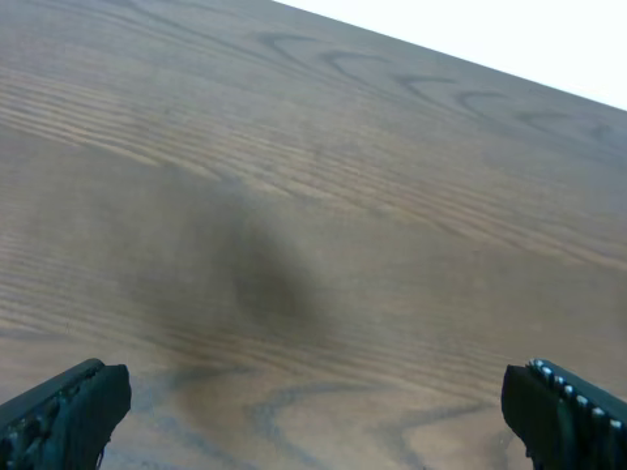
Input: Depth estimate for the point at (527, 392), please.
Output: 3.4 inches
Input: quick q: the point at (186, 423) under 17 inches from the cam?
Output: yep
Input: Please verify whether the lens is less than 10 inches from the point at (328, 35).
Output: nope
Input: Quick one: depth of the point at (323, 225)?
Output: 17.2 inches
Input: How far is the point at (596, 320) from where the picture was taken?
Output: 18.2 inches
Input: Where along the depth axis is the point at (431, 132), counting from the camera?
Output: 21.9 inches
